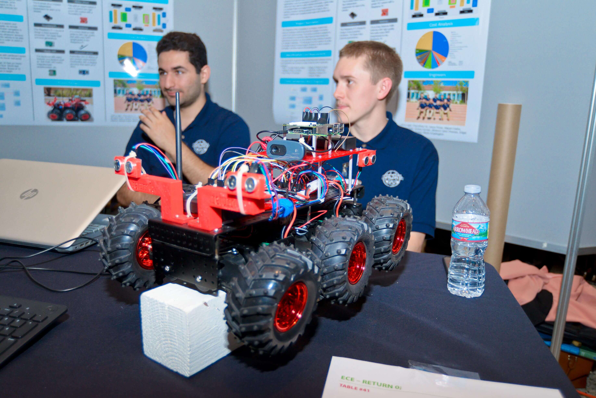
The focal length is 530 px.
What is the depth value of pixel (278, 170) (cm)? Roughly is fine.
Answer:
84 cm
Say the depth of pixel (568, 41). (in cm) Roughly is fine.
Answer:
146 cm
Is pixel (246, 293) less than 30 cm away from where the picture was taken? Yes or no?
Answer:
No
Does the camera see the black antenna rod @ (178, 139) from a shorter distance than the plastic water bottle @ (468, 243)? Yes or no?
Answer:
Yes
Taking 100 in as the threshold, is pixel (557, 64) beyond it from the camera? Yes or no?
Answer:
No
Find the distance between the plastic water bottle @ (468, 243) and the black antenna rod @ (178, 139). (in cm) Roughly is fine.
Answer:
56 cm
